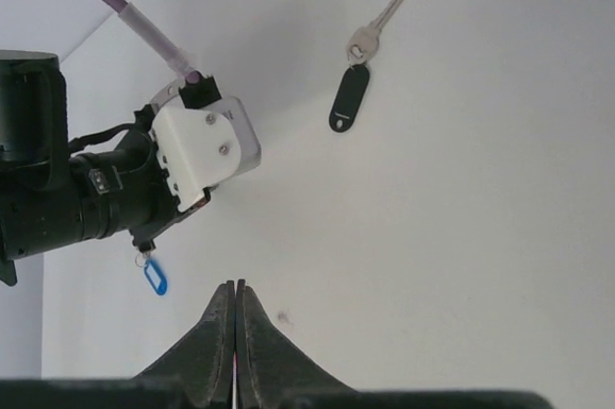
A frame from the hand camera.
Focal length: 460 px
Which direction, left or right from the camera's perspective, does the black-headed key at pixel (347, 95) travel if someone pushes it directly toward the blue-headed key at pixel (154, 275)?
left
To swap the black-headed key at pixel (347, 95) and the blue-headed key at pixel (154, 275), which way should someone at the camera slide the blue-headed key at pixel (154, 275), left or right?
right
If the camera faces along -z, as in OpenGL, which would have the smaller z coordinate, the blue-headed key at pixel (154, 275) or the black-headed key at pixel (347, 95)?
the blue-headed key
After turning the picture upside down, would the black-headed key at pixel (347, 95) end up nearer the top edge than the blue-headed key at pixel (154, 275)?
no
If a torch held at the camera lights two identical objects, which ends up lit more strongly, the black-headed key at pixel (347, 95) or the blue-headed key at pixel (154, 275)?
the black-headed key
